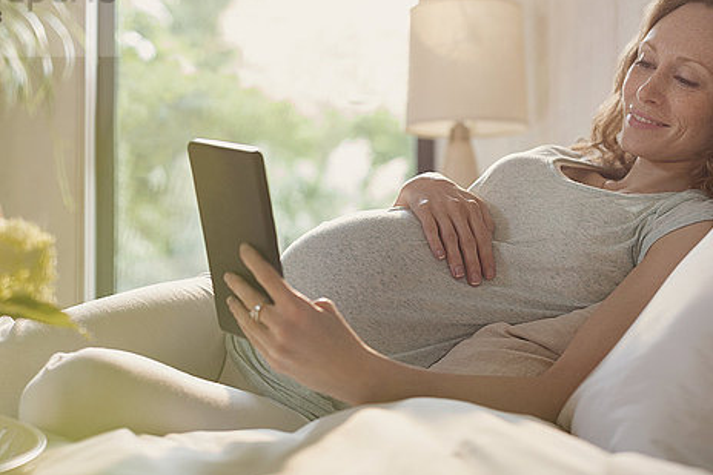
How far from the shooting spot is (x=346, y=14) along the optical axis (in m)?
3.73

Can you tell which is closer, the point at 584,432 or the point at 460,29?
the point at 584,432

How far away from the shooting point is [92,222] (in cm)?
356

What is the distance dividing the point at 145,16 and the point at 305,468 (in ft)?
10.6

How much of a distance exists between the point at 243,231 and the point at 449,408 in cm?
33

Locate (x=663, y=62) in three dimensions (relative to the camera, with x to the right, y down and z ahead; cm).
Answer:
(49, -28, 148)

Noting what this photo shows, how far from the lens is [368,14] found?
3715 millimetres

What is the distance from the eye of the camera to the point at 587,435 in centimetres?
92

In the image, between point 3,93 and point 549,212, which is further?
point 3,93

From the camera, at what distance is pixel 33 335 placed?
1346 millimetres

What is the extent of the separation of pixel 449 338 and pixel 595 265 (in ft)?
0.80

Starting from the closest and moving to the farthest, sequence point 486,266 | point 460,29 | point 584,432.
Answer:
point 584,432 < point 486,266 < point 460,29

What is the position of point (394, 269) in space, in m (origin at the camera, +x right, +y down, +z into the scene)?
(0.06, 0.05, 1.39)

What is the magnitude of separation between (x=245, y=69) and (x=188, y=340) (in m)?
2.47

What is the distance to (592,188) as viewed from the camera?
1.48 metres

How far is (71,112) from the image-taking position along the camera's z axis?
11.5 ft

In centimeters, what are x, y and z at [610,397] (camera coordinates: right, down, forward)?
(25, 16, 90)

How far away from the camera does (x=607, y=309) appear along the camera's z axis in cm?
117

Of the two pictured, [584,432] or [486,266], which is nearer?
[584,432]

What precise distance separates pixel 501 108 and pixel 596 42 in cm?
33

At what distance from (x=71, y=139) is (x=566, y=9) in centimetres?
187

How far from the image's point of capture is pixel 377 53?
3754mm

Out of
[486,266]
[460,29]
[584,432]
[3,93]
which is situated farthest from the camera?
[3,93]
